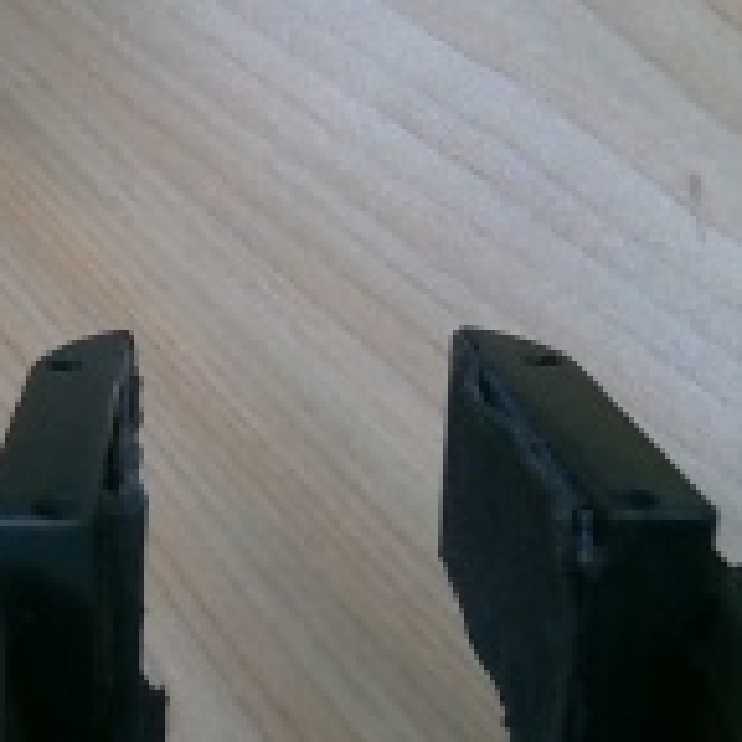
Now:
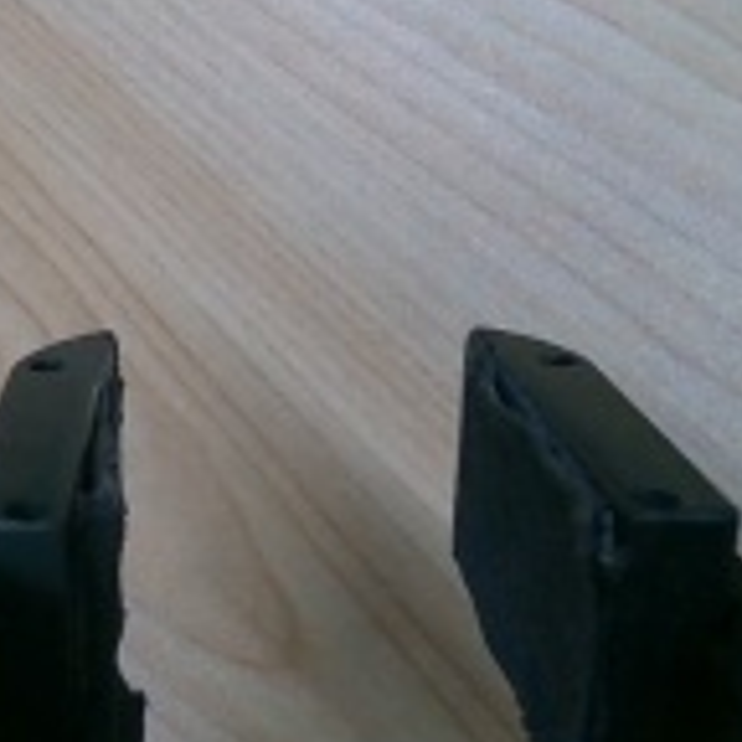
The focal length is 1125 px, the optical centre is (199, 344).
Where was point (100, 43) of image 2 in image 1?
[28, 162]
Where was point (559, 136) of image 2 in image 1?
[423, 272]
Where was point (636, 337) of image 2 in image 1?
hidden
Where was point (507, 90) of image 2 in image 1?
[382, 228]
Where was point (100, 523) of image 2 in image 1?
on the gripper
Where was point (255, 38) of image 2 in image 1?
[165, 166]
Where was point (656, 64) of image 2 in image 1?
[512, 213]
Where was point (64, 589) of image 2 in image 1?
on the gripper
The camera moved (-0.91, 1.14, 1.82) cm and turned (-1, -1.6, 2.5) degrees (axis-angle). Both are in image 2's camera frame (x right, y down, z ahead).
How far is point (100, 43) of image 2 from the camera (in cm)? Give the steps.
Match in image 1: (28, 162)
Lens distortion: small
Without the rotation = (28, 162) rotated by (1, 1.6, -2.5) degrees = (51, 150)
Disparity in y = 150 - 43 = 107 px
Pixels from centre = 150 - 344 = -194 px
Depth = (focal length * move down - pixels from centre * move ahead) / disparity = (1125 * 1.14 - (-194) * 1.82) / 107 = (1282.5 - (-353.08)) / 107 = 1635.58 / 107 = 15.3 cm
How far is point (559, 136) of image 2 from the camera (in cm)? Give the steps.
Match in image 1: (423, 272)
Lens distortion: small
Without the rotation = (423, 272) rotated by (1, 1.6, -2.5) degrees = (452, 241)
Disparity in x = 452 - 559 = -107 px
Pixels from centre = 452 - 199 = 253 px
Depth = (focal length * move right - pixels from centre * move ahead) / disparity = (1125 * (-0.91) - 253 * 1.82) / (-107) = (-1023.75 - 460.46) / (-107) = -1484.21 / (-107) = 13.9 cm
